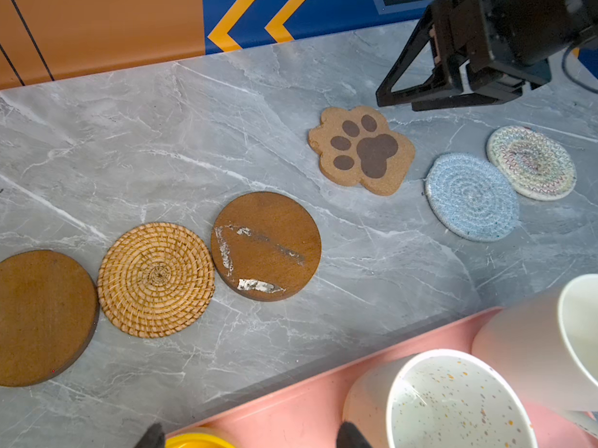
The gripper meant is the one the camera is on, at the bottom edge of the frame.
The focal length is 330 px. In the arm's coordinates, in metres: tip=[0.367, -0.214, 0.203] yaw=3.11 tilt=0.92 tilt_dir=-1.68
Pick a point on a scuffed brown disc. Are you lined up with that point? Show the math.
Scuffed brown disc: at (265, 246)
Spot straight below the gripper: (234, 437)
Error right in the image ≈ 0.032 m
Error up in the image ≈ 0.152 m
Image right, in the arm's axes = (cos(yaw), sin(yaw)) = (cos(3.11), sin(3.11)) = (-1.000, 0.032)
Image up, in the arm's axes = (-sin(yaw), cos(yaw)) = (-0.032, -1.000)
Move = error right × image right + error up × image up = 0.032 × (-1.000, 0.032) + 0.152 × (-0.032, -1.000) = (-0.037, -0.151) m
Target = tip + move = (0.367, -0.214) + (-0.037, -0.151) = (0.330, -0.365) m
Distance to move = √((-0.037)² + (-0.151)²) = 0.155 m
Lined up (within 0.02 m)? 0.155 ≥ 0.02, so no
